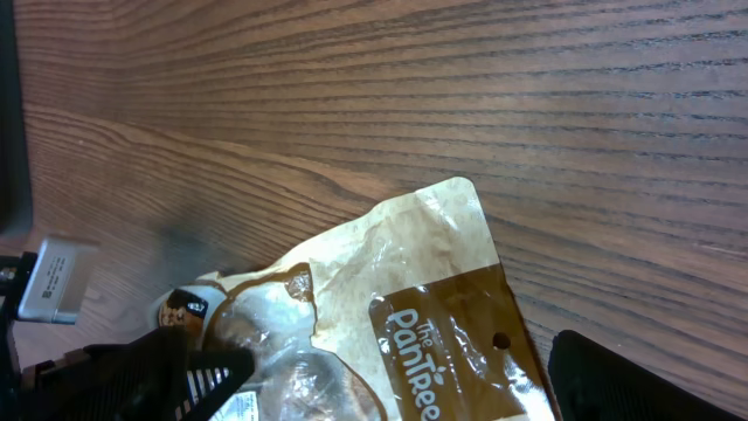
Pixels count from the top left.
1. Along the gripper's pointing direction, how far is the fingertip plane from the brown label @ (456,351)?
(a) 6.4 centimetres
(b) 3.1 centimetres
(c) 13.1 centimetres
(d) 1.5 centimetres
(a) 6.4 centimetres
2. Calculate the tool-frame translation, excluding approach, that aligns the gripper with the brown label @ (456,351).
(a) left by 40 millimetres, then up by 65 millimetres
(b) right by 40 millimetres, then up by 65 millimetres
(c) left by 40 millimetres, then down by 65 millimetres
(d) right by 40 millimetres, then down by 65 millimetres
(d) right by 40 millimetres, then down by 65 millimetres
